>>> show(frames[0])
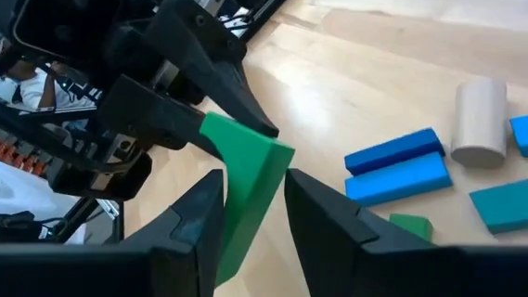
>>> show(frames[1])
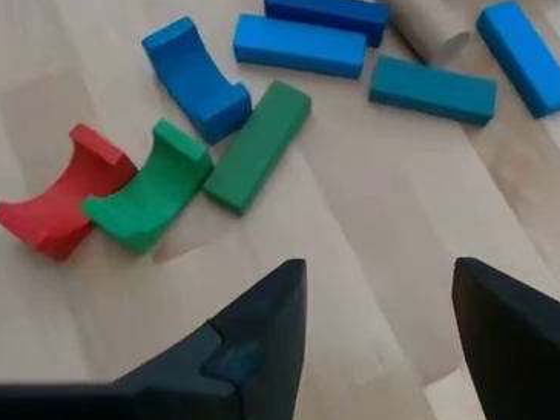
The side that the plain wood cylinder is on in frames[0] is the right.
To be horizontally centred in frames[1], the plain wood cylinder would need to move left.
